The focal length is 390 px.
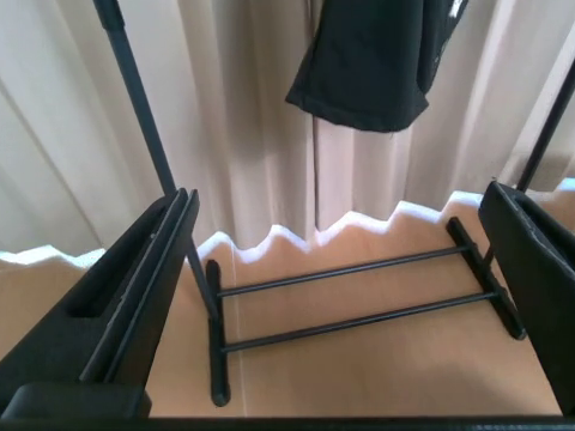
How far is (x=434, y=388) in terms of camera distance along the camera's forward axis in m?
0.898

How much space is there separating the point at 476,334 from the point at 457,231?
33.0 centimetres

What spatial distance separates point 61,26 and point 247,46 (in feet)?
1.127

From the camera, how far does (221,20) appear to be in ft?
2.516

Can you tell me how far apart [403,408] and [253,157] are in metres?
0.696

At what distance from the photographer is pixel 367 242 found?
3.988 feet

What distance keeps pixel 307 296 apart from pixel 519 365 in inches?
21.71

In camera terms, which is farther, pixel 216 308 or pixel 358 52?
pixel 216 308

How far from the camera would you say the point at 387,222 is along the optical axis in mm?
1267

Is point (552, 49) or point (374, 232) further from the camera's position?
point (374, 232)

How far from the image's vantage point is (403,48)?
1.259 feet

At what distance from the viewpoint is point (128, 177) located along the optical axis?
3.310 feet

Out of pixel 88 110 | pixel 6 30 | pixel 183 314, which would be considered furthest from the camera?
pixel 183 314

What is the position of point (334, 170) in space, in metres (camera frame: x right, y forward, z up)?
(0.128, 1.075, 0.123)

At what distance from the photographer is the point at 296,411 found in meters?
0.876

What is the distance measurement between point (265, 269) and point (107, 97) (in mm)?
606

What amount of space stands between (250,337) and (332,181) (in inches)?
18.48

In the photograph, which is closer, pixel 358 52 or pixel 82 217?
pixel 358 52

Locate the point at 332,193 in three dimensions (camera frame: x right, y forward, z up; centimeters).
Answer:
(12.8, 112.8, 6.4)

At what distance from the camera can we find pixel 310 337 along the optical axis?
1006mm

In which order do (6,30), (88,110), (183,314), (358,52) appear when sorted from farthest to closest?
(183,314) > (88,110) > (6,30) > (358,52)

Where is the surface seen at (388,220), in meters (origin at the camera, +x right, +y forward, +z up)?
(0.328, 1.271, -0.017)

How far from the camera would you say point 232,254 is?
122.0cm
